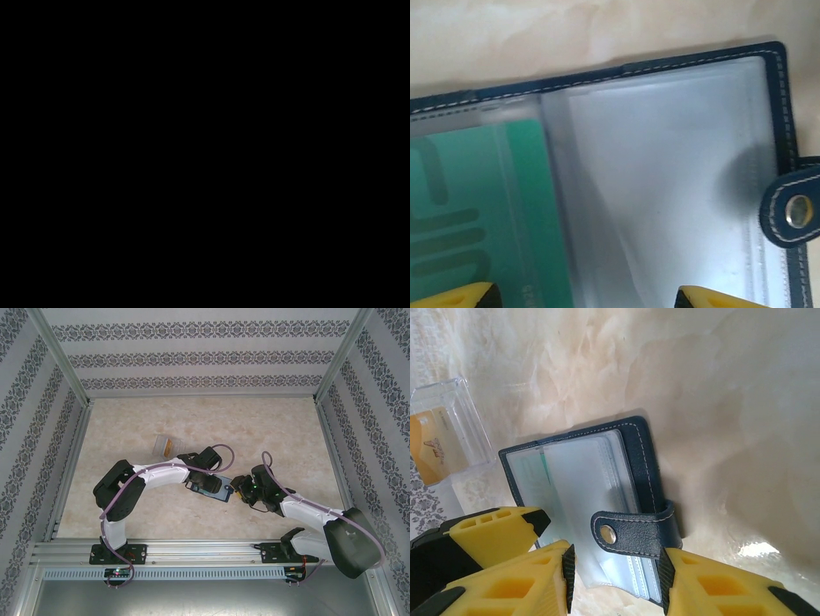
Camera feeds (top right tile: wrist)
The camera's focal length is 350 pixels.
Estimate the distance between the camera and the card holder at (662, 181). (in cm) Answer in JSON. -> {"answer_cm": 11.6}
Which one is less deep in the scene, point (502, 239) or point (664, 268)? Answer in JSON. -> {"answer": "point (502, 239)"}
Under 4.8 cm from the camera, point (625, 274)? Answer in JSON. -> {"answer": false}
